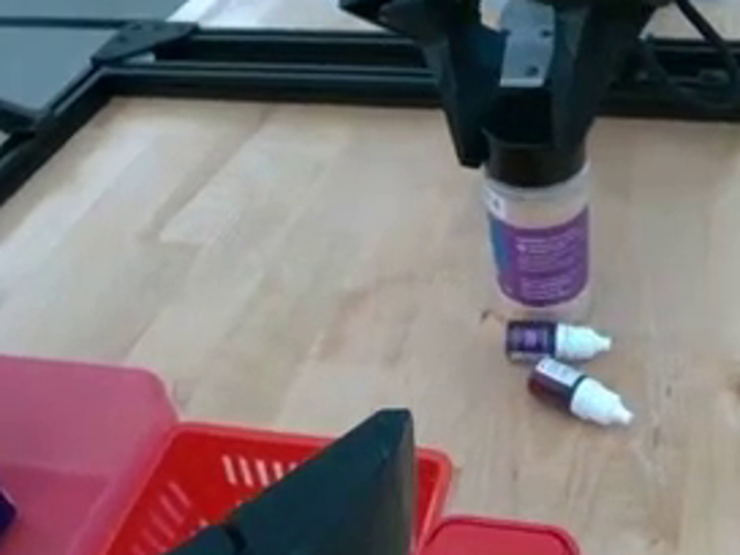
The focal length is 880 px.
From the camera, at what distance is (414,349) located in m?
0.439

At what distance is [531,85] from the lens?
37.6 centimetres

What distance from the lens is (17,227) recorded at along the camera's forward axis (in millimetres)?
581

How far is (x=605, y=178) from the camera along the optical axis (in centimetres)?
51.2

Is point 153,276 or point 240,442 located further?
point 153,276

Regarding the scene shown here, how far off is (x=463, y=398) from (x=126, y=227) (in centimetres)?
25.7

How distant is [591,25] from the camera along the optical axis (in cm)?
33.7

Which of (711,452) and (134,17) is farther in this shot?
(134,17)

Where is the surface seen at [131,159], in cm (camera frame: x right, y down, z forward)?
(-15.6, -7.9, 62.0)

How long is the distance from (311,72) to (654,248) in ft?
0.950

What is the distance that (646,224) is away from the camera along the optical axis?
47.4 centimetres

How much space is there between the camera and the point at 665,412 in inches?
14.89

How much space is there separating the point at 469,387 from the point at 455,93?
13.5 centimetres

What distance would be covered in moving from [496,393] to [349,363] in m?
0.076

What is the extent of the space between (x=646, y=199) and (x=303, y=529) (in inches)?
17.74

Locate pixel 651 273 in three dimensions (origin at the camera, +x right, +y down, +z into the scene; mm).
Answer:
(147, -2, 445)

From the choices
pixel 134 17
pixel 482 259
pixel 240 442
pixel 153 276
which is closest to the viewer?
pixel 240 442

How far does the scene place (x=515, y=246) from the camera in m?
0.396

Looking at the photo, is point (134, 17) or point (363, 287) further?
point (134, 17)

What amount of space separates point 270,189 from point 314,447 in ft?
0.876

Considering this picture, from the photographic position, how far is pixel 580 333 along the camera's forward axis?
40.5cm

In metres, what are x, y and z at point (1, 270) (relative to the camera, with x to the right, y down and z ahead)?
(-0.211, -0.004, 0.549)

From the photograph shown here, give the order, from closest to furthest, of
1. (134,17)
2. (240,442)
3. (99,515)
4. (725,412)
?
1. (99,515)
2. (240,442)
3. (725,412)
4. (134,17)
